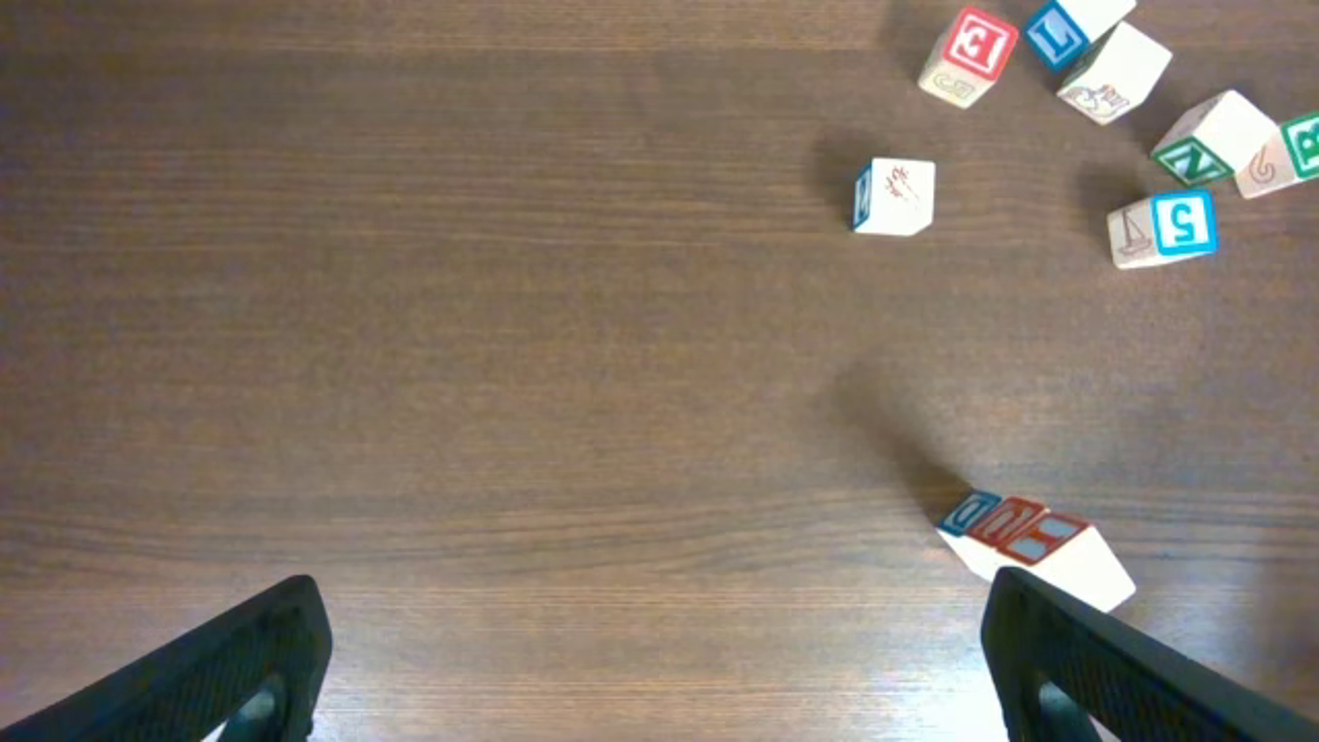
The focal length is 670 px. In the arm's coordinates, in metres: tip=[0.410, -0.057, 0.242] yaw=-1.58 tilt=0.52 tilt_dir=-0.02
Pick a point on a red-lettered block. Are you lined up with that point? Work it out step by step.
Red-lettered block: at (977, 42)
Spot straight below the gripper: (655, 470)
Error right in the image ≈ 0.157 m
Error up in the image ≈ 0.212 m
Image right, in the arm's axes = (cos(yaw), sin(yaw)) = (cos(-1.58), sin(-1.58)) = (-0.009, -1.000)
Image up, in the arm's axes = (-sin(yaw), cos(yaw)) = (1.000, -0.009)
Move = error right * image right + error up * image up = 0.157 * (-0.009, -1.000) + 0.212 * (1.000, -0.009) = (0.211, -0.159) m
Goal = tip + move = (0.410, -0.057) + (0.211, -0.159) = (0.621, -0.216) m
Distance to move = sqrt(0.211^2 + (-0.159)^2) = 0.264 m
Lined up (within 0.02 m)? 0.264 >= 0.02, so no
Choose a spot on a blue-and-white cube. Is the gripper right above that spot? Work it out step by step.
Blue-and-white cube: at (1165, 227)
Spot straight below the gripper: (655, 470)
Error right in the image ≈ 0.249 m
Error up in the image ≈ 0.122 m
Image right, in the arm's axes = (cos(yaw), sin(yaw)) = (cos(-1.58), sin(-1.58)) = (-0.009, -1.000)
Image up, in the arm's axes = (-sin(yaw), cos(yaw)) = (1.000, -0.009)
Move = error right * image right + error up * image up = 0.249 * (-0.009, -1.000) + 0.122 * (1.000, -0.009) = (0.120, -0.250) m
Goal = tip + move = (0.410, -0.057) + (0.120, -0.250) = (0.530, -0.307) m
Distance to move = sqrt(0.120^2 + (-0.250)^2) = 0.277 m
Lined up (within 0.02 m)? 0.277 >= 0.02, so no
